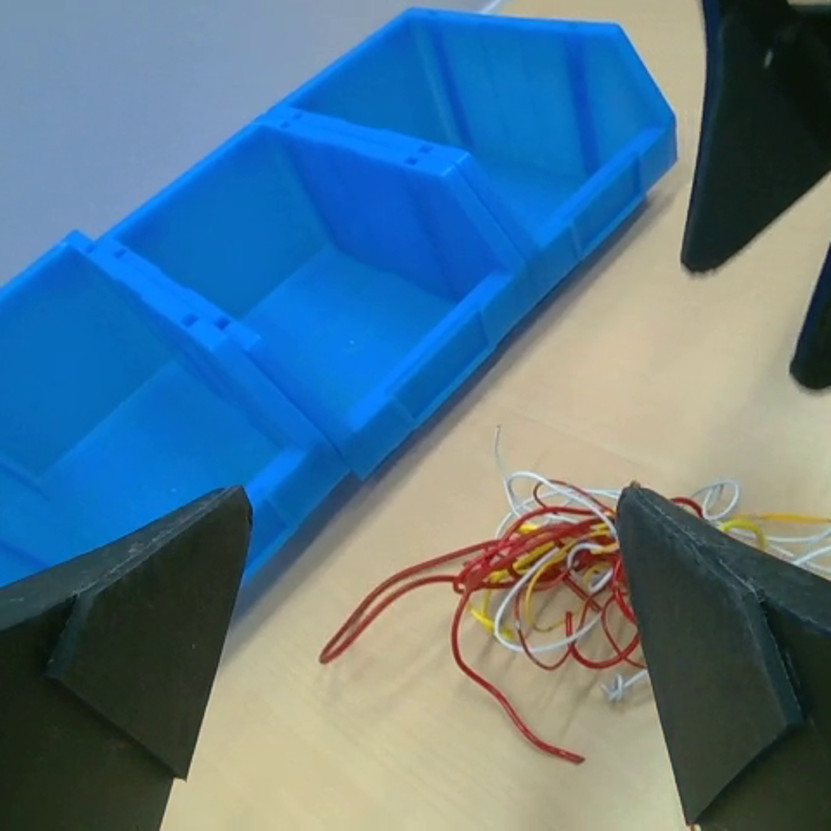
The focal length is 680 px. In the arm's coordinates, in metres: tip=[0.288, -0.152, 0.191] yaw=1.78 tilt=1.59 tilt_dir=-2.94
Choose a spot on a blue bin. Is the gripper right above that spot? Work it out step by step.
Blue bin: pixel (66, 416)
Where the gripper would land: (582, 732)
Offset right in the image ≈ -0.321 m
Offset up in the image ≈ 0.222 m
Image right, in the arm's axes = (cos(yaw), sin(yaw)) = (cos(1.78), sin(1.78)) = (-0.208, 0.978)
Image up, in the arm's axes = (-sin(yaw), cos(yaw)) = (-0.978, -0.208)
Move = offset right · image right + offset up · image up = -0.321 · (-0.208, 0.978) + 0.222 · (-0.978, -0.208) = (-0.150, -0.360) m
Goal = tip + move = (0.288, -0.152) + (-0.150, -0.360) = (0.138, -0.512) m
Distance to move = √((-0.150)² + (-0.360)²) = 0.390 m
Lined up (within 0.02 m)? 0.390 ≥ 0.02, so no
